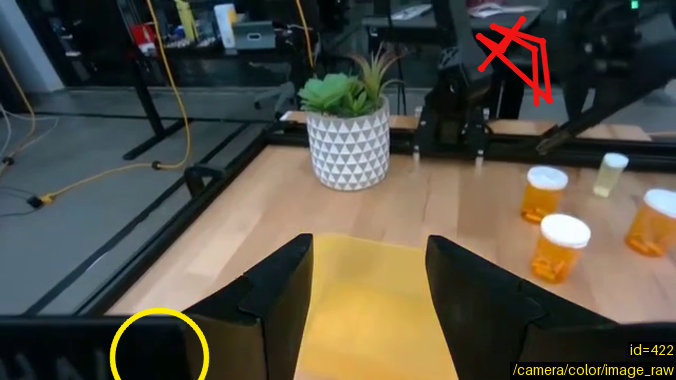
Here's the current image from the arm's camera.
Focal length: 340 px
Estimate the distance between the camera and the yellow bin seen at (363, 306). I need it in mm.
372 millimetres
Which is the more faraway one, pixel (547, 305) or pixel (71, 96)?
Pixel (71, 96)
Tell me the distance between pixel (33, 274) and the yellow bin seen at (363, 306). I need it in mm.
1915 millimetres
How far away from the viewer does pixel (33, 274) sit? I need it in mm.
1580 millimetres
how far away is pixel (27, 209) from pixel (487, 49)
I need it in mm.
2597 millimetres
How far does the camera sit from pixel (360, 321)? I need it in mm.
357 millimetres
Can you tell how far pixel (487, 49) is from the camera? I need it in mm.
868 millimetres
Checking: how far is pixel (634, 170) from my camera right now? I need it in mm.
544 millimetres
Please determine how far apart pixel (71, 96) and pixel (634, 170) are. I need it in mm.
4928 millimetres
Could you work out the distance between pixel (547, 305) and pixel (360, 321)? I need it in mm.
317 millimetres
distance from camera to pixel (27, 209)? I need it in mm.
2046 millimetres
